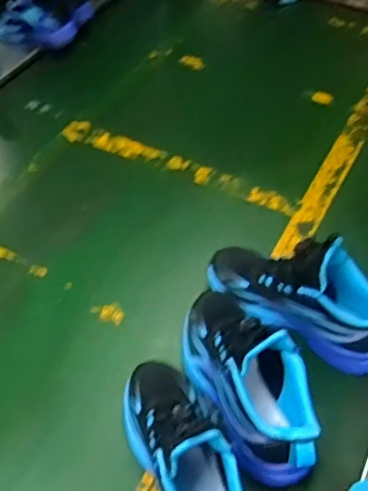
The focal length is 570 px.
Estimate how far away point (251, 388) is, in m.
0.552
